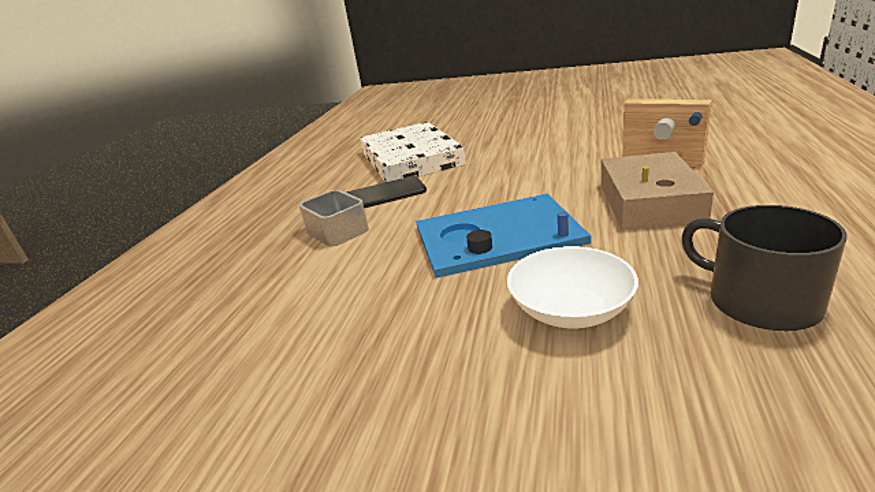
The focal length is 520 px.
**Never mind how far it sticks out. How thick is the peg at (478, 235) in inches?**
1 inch.

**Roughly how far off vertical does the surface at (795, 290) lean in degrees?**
0°.

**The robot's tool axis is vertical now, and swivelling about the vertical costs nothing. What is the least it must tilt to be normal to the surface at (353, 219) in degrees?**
90°.

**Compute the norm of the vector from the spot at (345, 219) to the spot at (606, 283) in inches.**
14 inches.

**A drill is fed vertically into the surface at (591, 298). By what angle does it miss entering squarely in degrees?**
2°.

